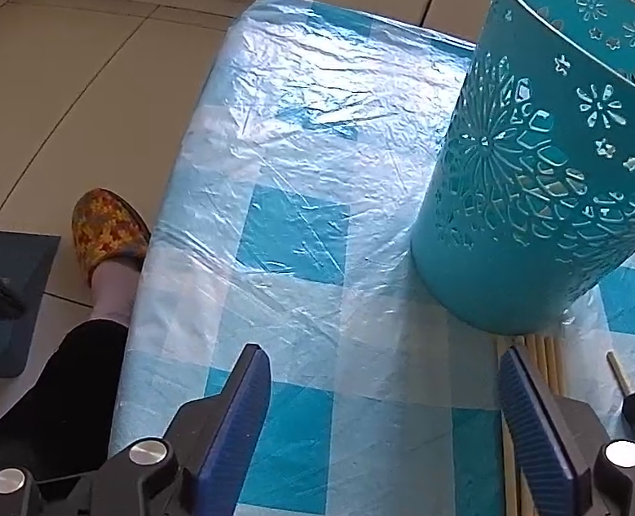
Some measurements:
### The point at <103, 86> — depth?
The depth is 37.5 inches.

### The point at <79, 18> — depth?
About 42.7 inches.

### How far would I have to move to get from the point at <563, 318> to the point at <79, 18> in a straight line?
I get 51.1 inches.

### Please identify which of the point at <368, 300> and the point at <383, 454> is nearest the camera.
Going with the point at <383, 454>.

